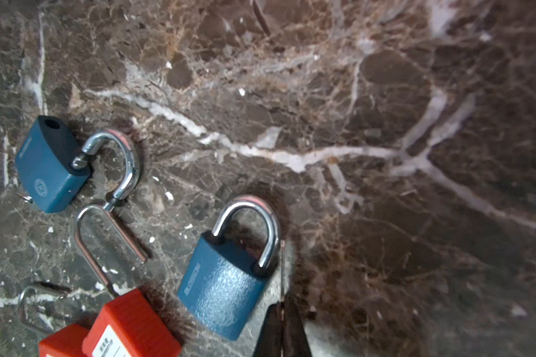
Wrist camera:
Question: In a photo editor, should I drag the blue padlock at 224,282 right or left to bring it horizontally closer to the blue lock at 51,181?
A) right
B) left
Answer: B)

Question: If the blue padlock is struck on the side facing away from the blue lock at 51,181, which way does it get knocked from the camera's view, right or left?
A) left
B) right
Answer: A)

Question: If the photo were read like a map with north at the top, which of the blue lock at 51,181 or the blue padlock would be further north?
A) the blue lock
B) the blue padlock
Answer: A)

